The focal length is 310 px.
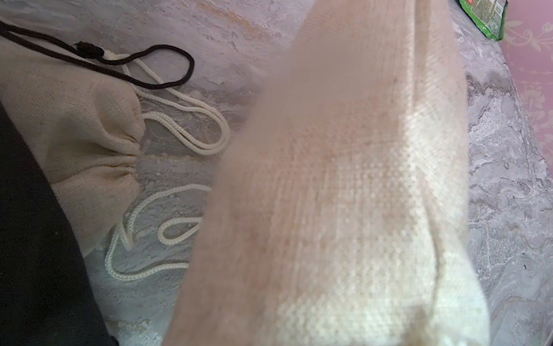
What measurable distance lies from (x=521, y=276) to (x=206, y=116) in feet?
1.54

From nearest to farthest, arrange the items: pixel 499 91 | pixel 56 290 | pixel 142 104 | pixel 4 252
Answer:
pixel 4 252 → pixel 56 290 → pixel 142 104 → pixel 499 91

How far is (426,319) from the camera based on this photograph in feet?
0.21

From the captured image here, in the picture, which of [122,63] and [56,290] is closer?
[56,290]

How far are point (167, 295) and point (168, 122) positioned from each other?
0.12 meters

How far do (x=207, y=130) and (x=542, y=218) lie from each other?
549mm

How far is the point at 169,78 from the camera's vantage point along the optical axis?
0.26 metres

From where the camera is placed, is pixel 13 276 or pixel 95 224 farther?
pixel 95 224

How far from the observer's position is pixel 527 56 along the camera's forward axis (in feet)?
1.77

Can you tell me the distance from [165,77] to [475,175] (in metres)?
0.41

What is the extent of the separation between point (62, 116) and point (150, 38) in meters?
0.12

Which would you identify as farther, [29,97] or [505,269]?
[505,269]

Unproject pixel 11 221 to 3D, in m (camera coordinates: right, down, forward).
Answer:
(-0.093, 0.015, 0.131)

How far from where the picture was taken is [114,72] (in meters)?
0.21

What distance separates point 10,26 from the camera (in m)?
0.22

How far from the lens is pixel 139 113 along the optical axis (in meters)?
0.22

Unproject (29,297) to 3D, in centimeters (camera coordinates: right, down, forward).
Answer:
(-9.4, 4.4, 14.4)

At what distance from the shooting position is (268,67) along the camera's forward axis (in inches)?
11.69

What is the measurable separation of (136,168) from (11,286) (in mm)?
112

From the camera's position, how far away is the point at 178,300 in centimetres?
8.1

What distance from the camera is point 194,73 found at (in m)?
0.27

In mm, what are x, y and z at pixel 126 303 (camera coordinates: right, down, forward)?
(-92, 75, 225)

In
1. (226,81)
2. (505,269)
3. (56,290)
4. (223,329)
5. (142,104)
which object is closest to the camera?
(223,329)
